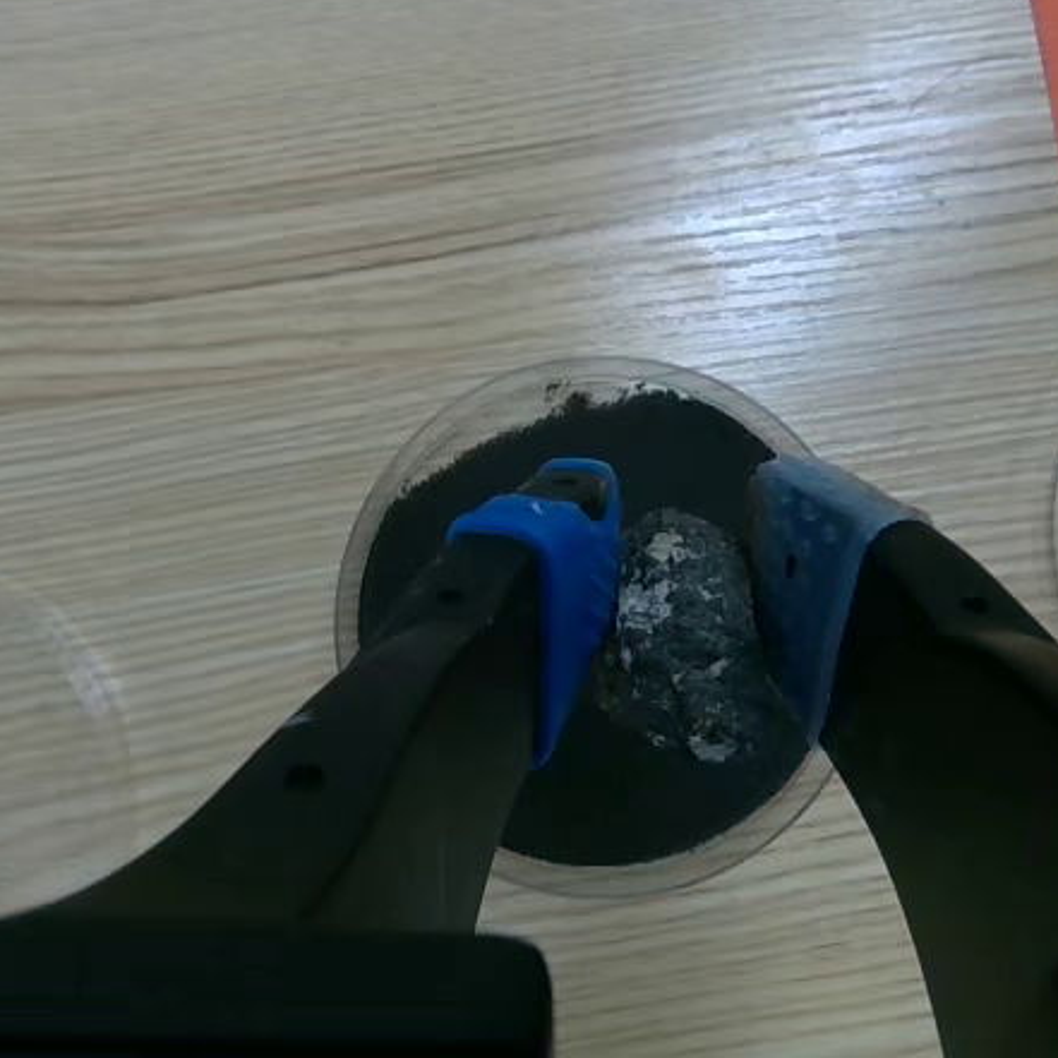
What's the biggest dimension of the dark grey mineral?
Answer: 1.5 inches
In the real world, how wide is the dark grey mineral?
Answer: 1.0 inches
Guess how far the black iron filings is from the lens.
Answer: 6.8 inches
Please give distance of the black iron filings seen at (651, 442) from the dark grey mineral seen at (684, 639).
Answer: 1.8 inches
